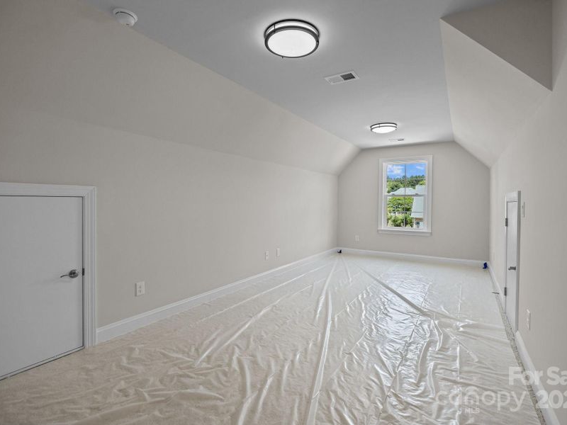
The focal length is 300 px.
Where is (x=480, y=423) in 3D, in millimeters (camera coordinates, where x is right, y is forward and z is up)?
(1186, 1754, -1274)

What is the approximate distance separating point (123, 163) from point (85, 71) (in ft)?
2.99

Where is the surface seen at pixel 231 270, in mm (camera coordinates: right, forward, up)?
(-756, 4390, -848)

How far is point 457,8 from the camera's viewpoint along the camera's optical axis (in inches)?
78.2

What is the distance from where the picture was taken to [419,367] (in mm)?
2379

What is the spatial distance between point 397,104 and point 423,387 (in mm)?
3292

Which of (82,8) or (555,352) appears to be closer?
(555,352)

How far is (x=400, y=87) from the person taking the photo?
132 inches

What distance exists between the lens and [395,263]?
248 inches

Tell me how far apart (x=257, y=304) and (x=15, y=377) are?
228cm

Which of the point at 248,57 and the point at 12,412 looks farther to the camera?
the point at 248,57

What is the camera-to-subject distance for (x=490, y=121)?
10.8 ft

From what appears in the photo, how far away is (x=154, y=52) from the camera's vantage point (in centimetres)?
254

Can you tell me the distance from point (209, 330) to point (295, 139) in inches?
128

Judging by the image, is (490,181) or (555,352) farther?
(490,181)

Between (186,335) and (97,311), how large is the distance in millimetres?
840

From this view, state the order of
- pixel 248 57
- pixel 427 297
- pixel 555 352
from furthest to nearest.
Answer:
pixel 427 297 → pixel 248 57 → pixel 555 352

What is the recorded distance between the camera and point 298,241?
239 inches

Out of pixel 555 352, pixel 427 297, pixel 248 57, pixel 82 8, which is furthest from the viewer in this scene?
pixel 427 297

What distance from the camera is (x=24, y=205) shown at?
2383 millimetres

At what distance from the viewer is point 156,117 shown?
3.09 m

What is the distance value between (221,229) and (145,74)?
2.14 m

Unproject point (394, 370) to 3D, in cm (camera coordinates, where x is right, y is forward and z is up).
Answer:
(88, 234, -126)
